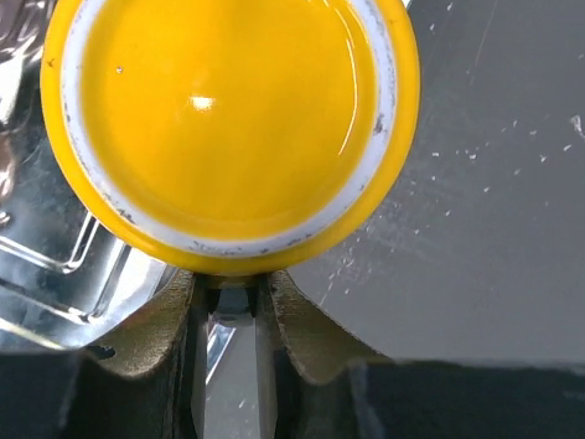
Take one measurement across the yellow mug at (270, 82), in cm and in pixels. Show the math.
True size ≈ 7.7 cm
Edge pixels: (41, 82), (418, 82)
Size in the image = 418 − 41 = 377 px
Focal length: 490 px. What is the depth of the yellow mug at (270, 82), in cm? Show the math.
Depth = focal length × true size / size in the image = 490 × 7.7 / 377 = 10.0 cm
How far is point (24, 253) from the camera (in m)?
0.244
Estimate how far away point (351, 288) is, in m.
0.246
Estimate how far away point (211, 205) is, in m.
0.106
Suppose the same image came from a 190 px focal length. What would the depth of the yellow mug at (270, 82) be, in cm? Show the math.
Depth = focal length × true size / size in the image = 190 × 7.7 / 377 = 3.9 cm
